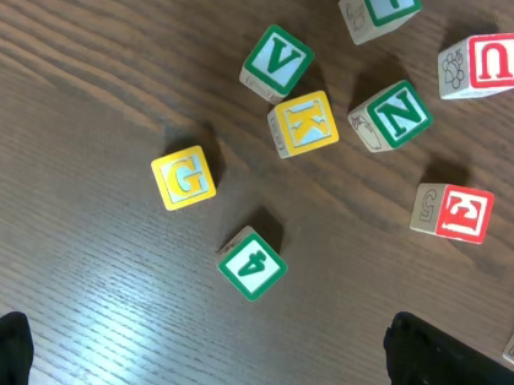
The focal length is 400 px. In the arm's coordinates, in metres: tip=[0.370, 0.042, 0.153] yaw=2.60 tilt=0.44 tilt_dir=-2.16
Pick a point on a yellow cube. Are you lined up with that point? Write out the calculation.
Yellow cube: pixel (182, 172)
Where the gripper would land: (198, 244)
Gap right in the picture: about -0.011 m
Gap up in the picture: about 0.045 m
Picture right, in the arm's axes = (cos(yaw), sin(yaw)) = (cos(2.60), sin(2.60)) = (-0.857, 0.516)
Picture up, in the arm's axes = (-sin(yaw), cos(yaw)) = (-0.516, -0.857)
Move = gap right * picture right + gap up * picture up = -0.011 * (-0.857, 0.516) + 0.045 * (-0.516, -0.857) = (-0.014, -0.044) m
Target = tip + move = (0.370, 0.042) + (-0.014, -0.044) = (0.356, -0.002) m
Distance to move = sqrt((-0.014)^2 + (-0.044)^2) = 0.046 m
Lined up (within 0.02 m)? 0.046 >= 0.02, so no
